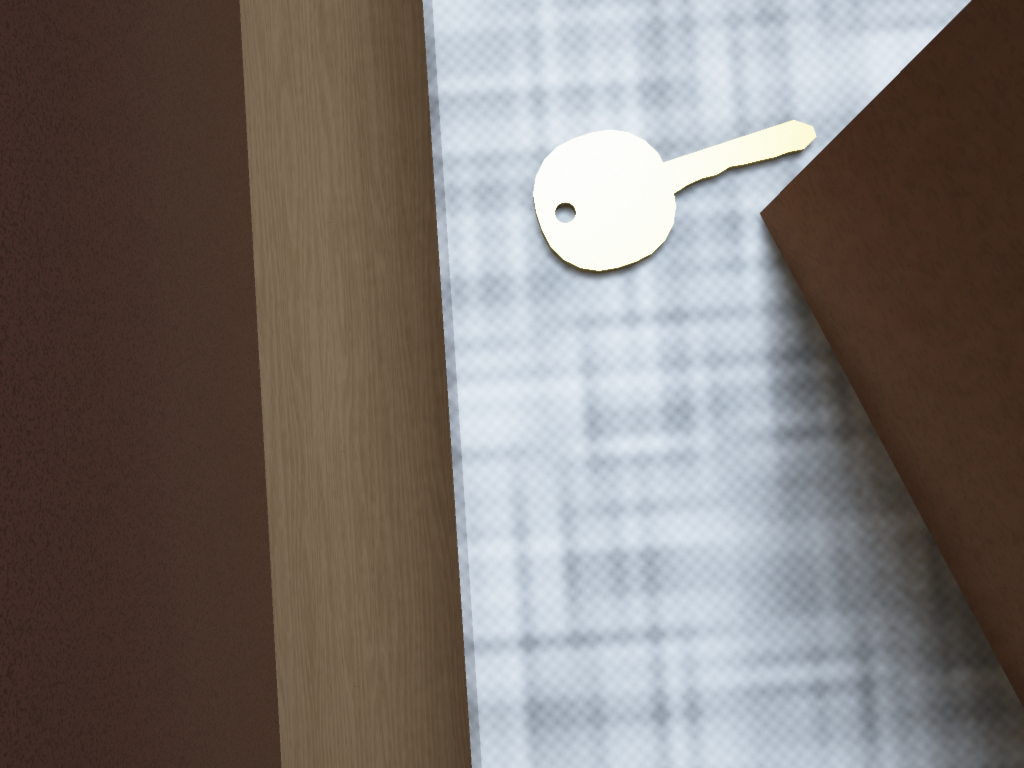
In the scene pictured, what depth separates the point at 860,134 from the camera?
0.528ft

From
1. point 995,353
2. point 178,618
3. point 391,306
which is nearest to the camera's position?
point 995,353

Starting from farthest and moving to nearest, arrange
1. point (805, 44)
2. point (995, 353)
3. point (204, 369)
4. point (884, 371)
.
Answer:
point (204, 369), point (805, 44), point (884, 371), point (995, 353)

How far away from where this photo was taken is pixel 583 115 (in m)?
0.225

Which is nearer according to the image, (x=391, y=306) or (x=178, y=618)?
(x=178, y=618)

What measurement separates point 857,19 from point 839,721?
13.3cm

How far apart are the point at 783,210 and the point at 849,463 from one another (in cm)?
5.0

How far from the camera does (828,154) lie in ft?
0.577

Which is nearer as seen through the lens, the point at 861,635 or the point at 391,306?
the point at 861,635

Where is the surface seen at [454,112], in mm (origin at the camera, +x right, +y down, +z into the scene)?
(-11, -52, 226)

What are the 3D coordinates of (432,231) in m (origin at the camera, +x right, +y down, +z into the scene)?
(-0.066, -0.126, 0.972)

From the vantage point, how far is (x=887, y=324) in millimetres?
187

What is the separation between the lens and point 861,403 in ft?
0.726

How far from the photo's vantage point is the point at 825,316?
0.216m

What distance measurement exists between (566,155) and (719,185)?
1.18 inches

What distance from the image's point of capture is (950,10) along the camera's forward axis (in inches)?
8.90

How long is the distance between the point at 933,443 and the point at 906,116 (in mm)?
68

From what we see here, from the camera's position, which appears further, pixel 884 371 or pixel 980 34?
pixel 884 371

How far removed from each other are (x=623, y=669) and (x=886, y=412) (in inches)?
2.66

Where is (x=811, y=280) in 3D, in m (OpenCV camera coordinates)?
(0.055, -0.019, 0.214)

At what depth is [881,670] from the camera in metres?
0.219

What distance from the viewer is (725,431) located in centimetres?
22.2

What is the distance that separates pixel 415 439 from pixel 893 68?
760 millimetres
